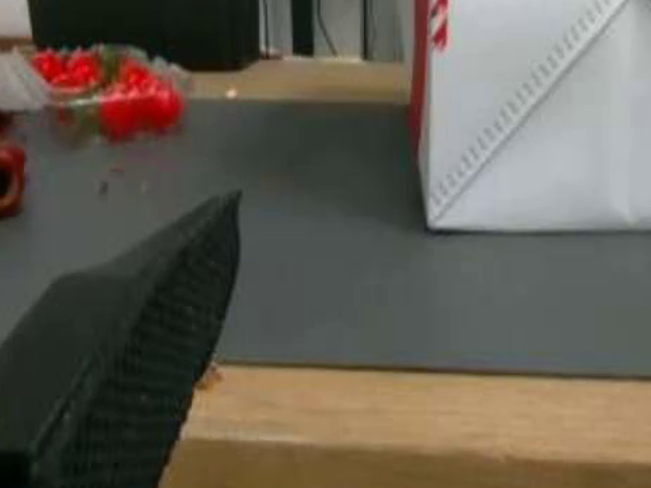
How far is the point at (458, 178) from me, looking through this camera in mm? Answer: 318
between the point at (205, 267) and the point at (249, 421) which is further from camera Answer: point at (249, 421)
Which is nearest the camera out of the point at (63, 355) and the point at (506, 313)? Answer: point at (63, 355)
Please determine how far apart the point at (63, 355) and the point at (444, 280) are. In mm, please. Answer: 210
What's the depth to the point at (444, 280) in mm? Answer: 281
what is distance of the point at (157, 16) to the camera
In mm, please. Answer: 794
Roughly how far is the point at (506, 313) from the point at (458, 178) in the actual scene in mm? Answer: 81
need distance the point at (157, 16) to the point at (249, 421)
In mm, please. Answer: 647
